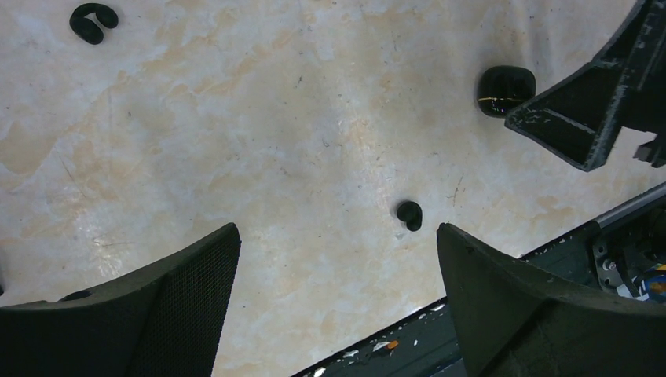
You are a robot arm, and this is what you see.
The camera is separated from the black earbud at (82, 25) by 207 millimeters.
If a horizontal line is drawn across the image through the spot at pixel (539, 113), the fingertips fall below it.
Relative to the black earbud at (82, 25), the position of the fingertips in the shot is lower.
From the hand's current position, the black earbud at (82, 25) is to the left.
